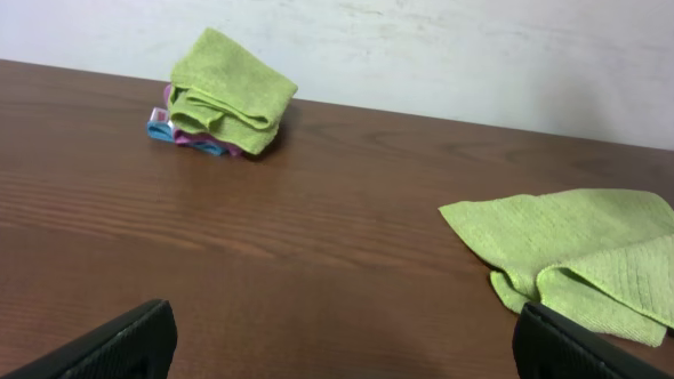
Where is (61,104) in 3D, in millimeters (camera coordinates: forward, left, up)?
(497, 370, 114)

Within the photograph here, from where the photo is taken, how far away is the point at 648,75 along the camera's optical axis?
586 millimetres

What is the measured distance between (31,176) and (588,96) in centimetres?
77.6

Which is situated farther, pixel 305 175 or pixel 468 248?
pixel 305 175

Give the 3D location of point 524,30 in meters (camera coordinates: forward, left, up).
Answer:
(0.557, -0.286, 0.243)

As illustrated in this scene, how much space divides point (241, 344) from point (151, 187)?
0.674 ft

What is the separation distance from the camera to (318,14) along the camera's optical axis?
553 millimetres

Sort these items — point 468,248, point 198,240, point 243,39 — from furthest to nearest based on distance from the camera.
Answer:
point 243,39, point 468,248, point 198,240

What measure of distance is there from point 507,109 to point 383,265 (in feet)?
1.424

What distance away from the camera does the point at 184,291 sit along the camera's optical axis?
11.20 inches

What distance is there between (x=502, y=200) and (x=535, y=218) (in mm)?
41

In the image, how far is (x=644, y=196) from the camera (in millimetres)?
471

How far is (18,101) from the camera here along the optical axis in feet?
1.611

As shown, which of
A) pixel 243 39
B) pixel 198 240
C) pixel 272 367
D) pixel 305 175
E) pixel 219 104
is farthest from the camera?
pixel 243 39

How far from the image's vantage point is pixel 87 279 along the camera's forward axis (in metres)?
0.283

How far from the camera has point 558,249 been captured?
1.242 ft

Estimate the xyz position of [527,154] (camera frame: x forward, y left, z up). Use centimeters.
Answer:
(54.8, -28.4, 5.2)

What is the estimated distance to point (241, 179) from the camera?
410mm

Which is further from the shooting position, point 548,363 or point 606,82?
point 606,82

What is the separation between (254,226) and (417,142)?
0.289 meters

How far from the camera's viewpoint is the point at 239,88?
0.425 meters

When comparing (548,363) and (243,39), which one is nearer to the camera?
(548,363)

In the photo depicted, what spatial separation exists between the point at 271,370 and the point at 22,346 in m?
0.158
